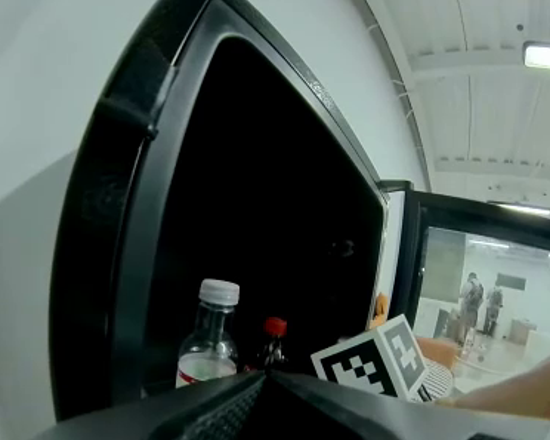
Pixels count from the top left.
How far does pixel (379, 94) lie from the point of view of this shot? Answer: ~150.6 cm
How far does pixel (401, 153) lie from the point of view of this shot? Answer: ~203.4 cm
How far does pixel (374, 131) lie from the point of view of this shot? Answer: ~140.1 cm
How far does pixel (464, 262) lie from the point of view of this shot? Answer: ~28.9 cm
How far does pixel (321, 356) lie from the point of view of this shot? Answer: ~16.4 cm
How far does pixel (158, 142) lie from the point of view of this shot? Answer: ~7.7 cm
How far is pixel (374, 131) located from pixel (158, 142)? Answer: ~159.4 cm
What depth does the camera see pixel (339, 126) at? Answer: ~20.0 cm
